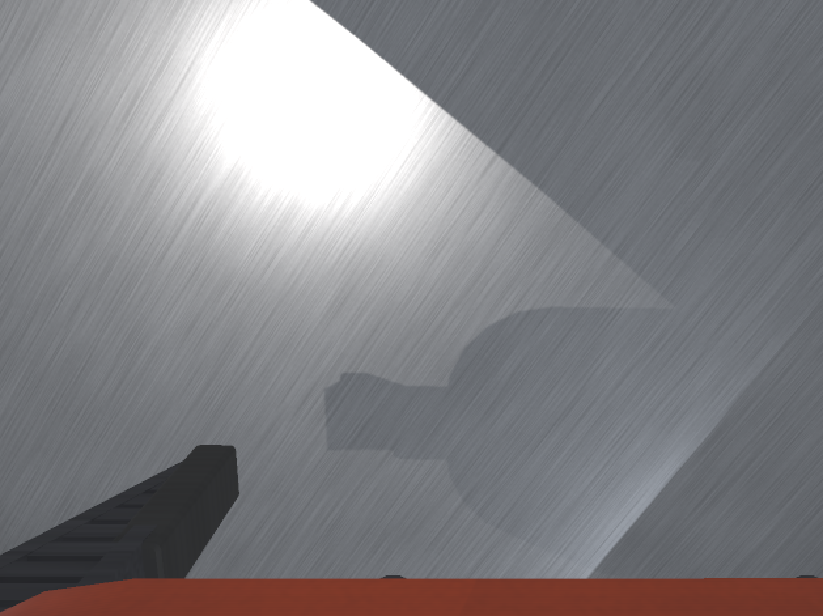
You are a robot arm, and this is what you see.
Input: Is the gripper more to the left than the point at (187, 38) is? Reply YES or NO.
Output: NO
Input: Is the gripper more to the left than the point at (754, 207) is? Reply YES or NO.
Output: YES
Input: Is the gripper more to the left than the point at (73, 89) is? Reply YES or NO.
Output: NO
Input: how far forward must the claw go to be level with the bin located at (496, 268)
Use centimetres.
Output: 5 cm
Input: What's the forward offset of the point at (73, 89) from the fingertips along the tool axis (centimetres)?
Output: 5 cm
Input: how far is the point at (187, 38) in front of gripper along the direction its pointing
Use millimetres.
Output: 50 mm
